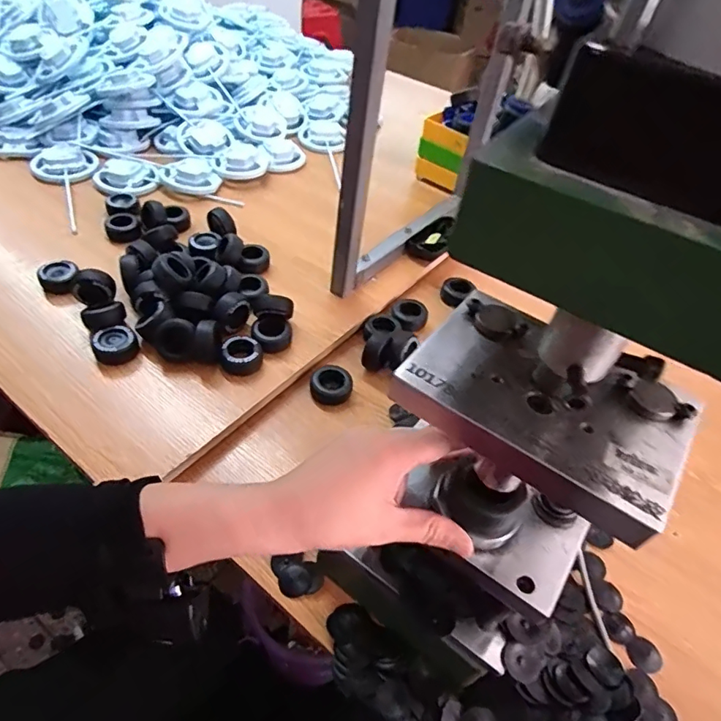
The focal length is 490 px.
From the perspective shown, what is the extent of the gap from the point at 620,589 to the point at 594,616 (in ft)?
0.148

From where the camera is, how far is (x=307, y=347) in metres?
0.601

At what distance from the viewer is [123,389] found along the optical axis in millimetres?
538

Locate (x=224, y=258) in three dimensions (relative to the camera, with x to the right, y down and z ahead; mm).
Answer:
(-183, -135, 656)

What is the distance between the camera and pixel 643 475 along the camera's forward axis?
237 mm

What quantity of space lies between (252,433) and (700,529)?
0.490 m

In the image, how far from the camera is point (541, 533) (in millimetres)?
346

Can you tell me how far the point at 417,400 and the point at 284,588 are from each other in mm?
269

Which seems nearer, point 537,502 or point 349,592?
point 537,502

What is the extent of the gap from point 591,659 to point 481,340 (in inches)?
12.79

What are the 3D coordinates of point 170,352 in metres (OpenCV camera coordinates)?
(-0.215, -0.008, 0.546)

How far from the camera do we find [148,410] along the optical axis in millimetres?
515

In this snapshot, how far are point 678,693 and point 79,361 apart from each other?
680 millimetres

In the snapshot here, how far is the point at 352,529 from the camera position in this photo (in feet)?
0.932

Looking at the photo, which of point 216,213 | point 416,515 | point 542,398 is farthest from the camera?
point 216,213

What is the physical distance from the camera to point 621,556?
50.1 cm

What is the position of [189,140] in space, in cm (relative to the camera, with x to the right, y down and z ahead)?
(-31.8, -40.6, 91.8)

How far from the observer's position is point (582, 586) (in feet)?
1.555

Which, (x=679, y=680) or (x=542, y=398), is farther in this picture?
(x=679, y=680)

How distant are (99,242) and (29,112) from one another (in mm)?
414

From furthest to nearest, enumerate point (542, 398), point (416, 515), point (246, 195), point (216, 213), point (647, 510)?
point (246, 195), point (216, 213), point (416, 515), point (542, 398), point (647, 510)

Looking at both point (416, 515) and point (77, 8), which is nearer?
point (416, 515)

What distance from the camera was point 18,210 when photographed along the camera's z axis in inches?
32.41
